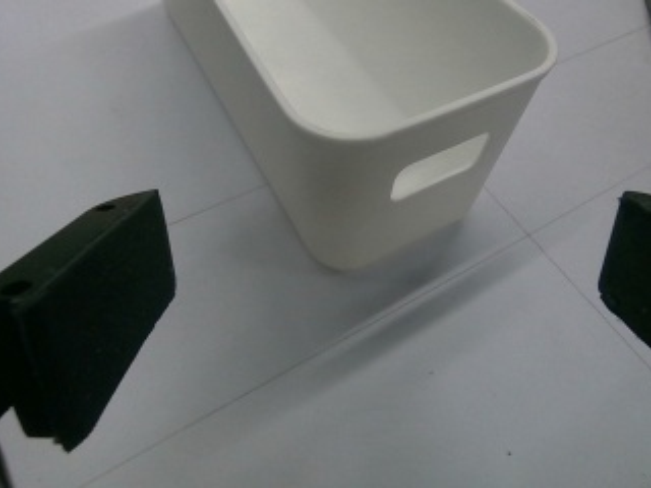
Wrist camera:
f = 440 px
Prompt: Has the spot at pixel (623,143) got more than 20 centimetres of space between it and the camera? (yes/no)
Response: Yes.

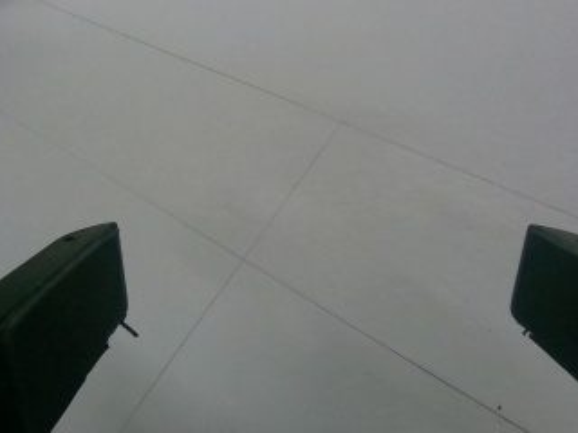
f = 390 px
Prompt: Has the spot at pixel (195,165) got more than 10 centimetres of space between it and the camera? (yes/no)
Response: Yes.

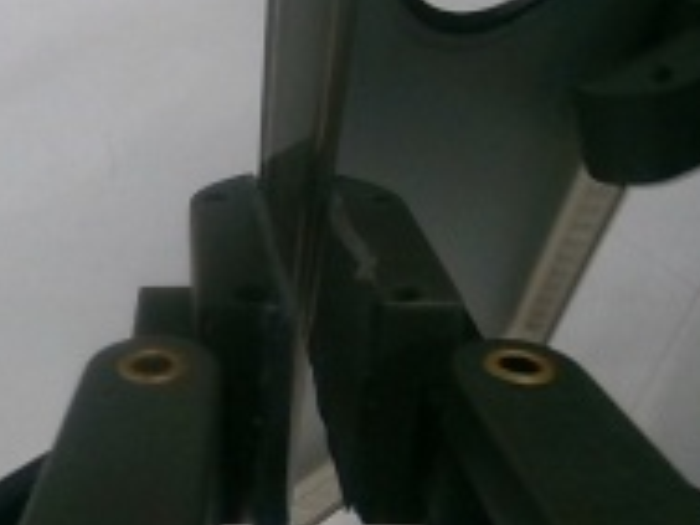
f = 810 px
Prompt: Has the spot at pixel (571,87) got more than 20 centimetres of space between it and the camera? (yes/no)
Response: No.

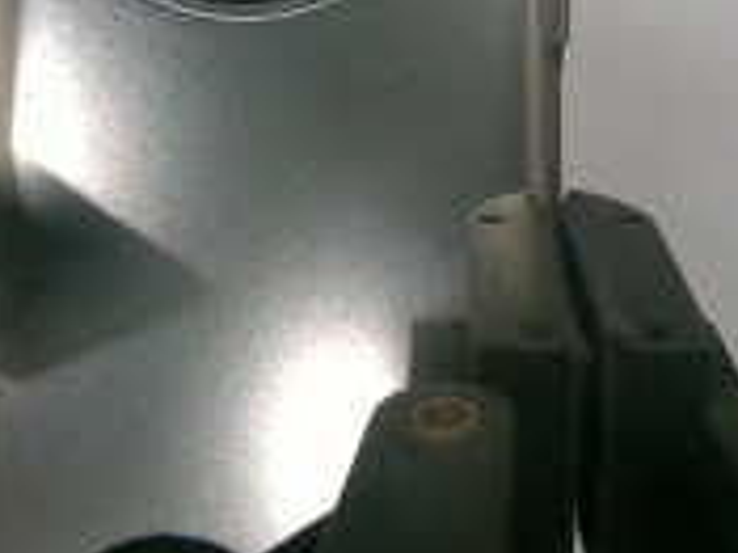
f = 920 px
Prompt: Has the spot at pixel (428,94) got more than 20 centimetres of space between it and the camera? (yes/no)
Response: No.

